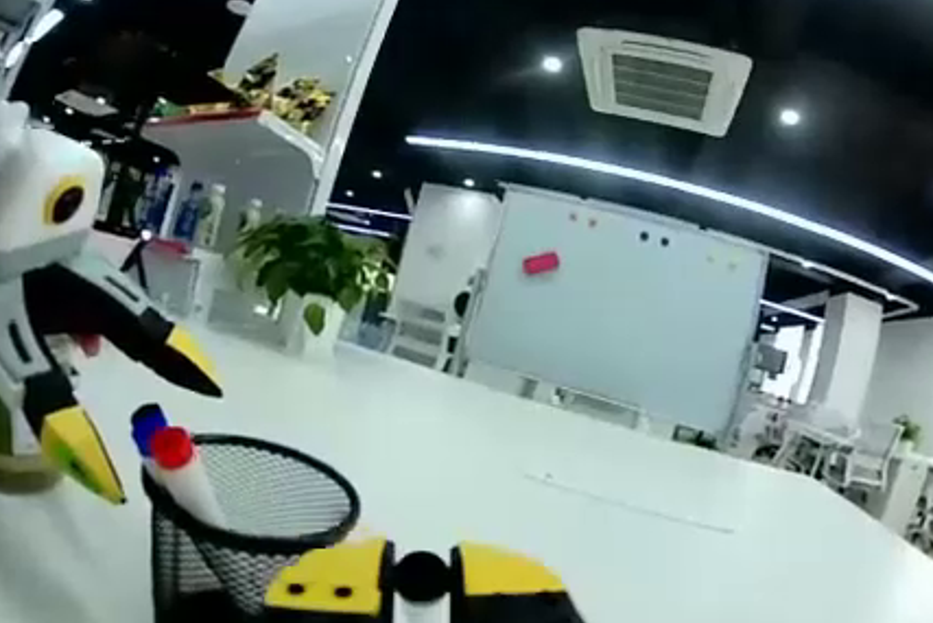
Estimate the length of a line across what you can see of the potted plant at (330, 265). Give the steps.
Actual size ~ 27.0 cm
Edge pixels: (271, 300), (375, 240)
Size in the image = sqrt((375 - 271)**2 + (300 - 240)**2) = 120 px
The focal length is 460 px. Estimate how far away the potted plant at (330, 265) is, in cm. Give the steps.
Distance from the camera = focal length * actual size / size in the image = 460 * 27.0 / 120 = 103.5 cm
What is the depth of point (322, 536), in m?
0.137
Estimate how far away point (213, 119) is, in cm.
106.2
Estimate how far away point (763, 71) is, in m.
2.006
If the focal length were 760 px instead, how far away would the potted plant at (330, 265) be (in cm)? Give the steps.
Distance from the camera = focal length * actual size / size in the image = 760 * 27.0 / 120 = 171.0 cm
